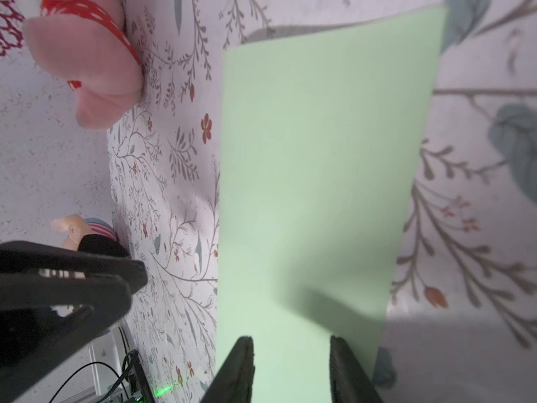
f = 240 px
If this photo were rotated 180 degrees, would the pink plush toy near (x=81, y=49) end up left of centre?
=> no
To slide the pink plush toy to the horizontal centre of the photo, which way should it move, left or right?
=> right
